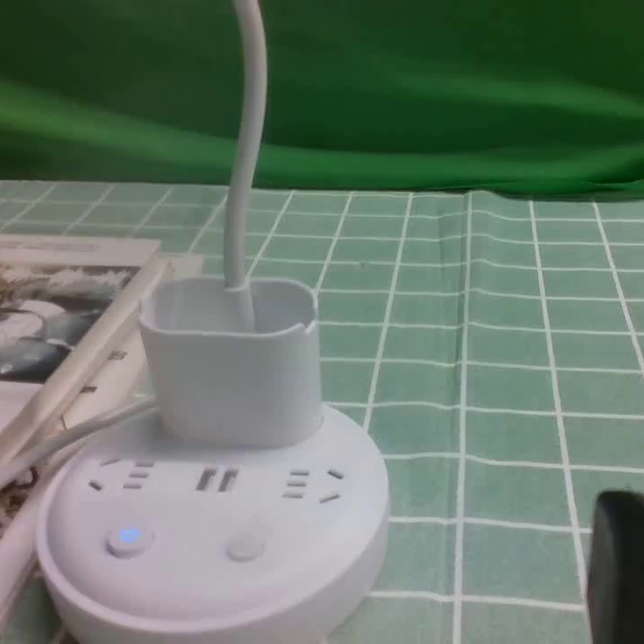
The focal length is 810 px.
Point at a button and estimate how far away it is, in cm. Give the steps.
Position in the image: (130, 539)
Endpoints: (106, 542), (153, 542)
Size in the image = 153 − 106 = 47 px
Real size ≈ 1.6 cm
Distance from the camera = focal length × real size / size in the image = 810 × 1.6 / 47 = 27.6 cm
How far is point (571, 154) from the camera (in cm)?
65.9
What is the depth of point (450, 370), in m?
0.435
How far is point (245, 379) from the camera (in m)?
0.319
